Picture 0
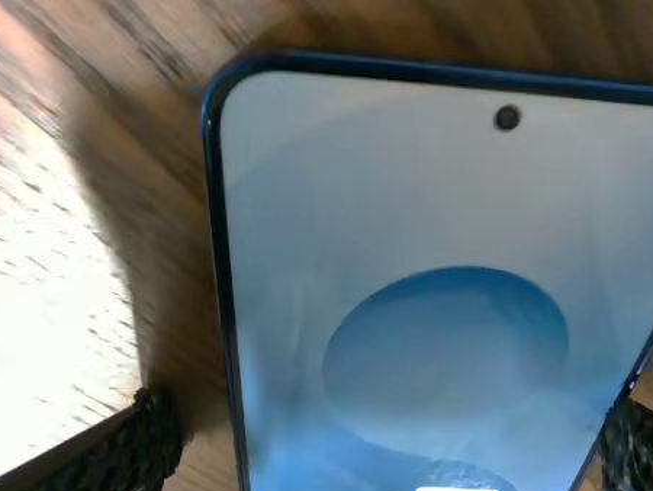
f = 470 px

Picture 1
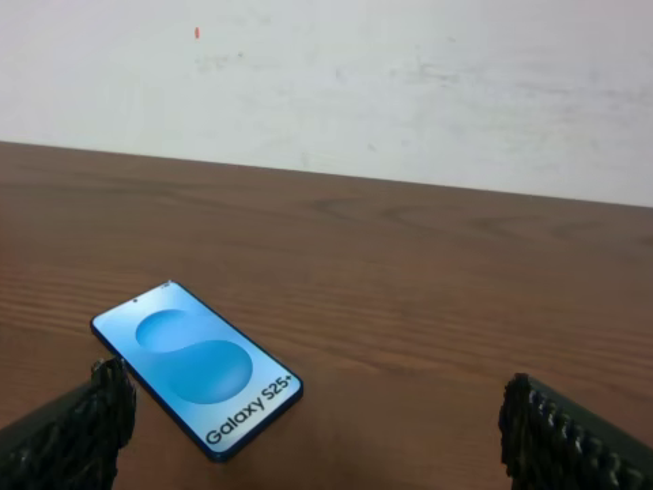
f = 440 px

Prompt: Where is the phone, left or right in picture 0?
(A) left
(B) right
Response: (B) right

